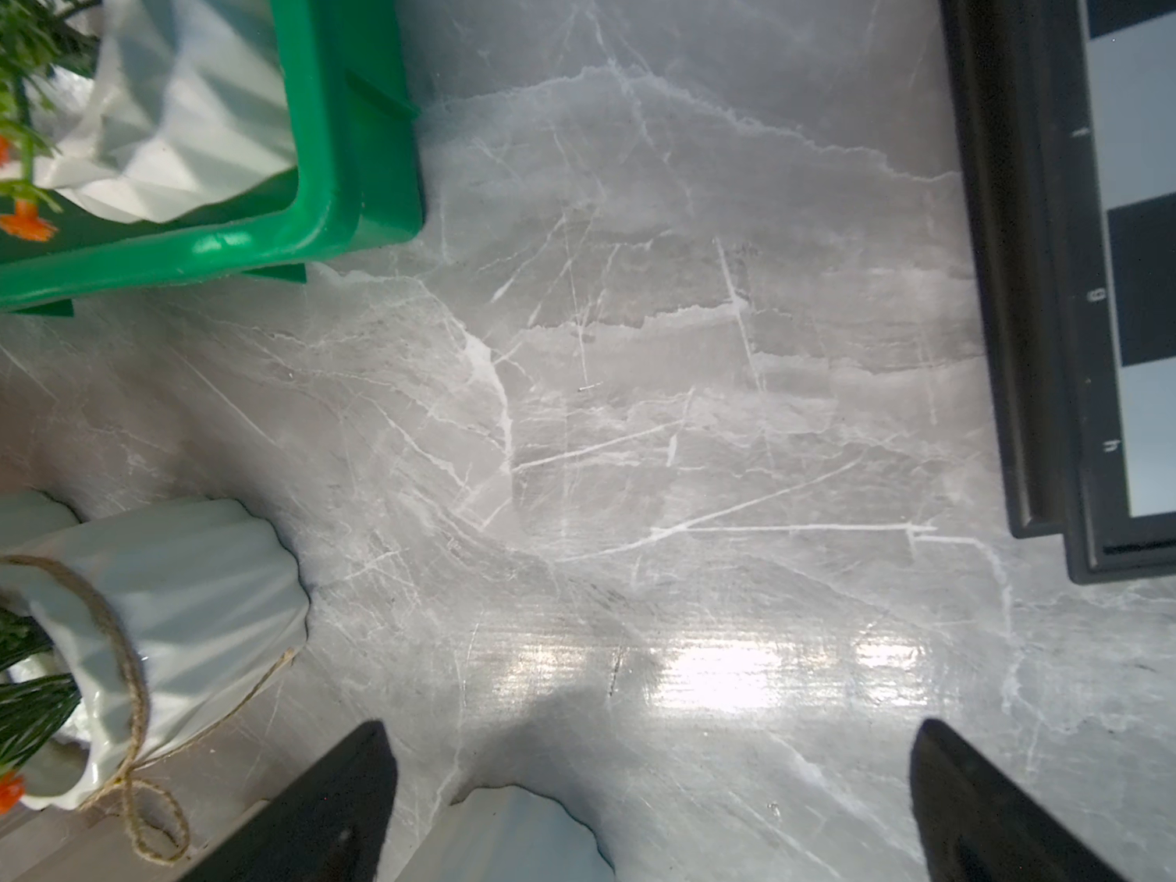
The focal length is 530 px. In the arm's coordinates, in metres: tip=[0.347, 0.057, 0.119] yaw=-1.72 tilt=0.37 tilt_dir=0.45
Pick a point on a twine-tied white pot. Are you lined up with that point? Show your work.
Twine-tied white pot: at (186, 594)
Spot straight below the gripper: (716, 549)
Gap right in the image ≈ -0.193 m
Gap up in the image ≈ -0.018 m
Image right, in the arm's axes = (cos(yaw), sin(yaw)) = (cos(-1.72), sin(-1.72)) = (-0.149, -0.989)
Image up, in the arm's axes = (-sin(yaw), cos(yaw)) = (0.989, -0.149)
Move = gap right × image right + gap up × image up = -0.193 × (-0.149, -0.989) + (-0.018) × (0.989, -0.149) = (0.011, 0.194) m
New position = tip + move = (0.347, 0.057) + (0.011, 0.194) = (0.358, 0.251) m
Length of the move = √(0.011² + 0.194²) = 0.194 m
Lined up (within 0.02 m)? 0.194 ≥ 0.02, so no
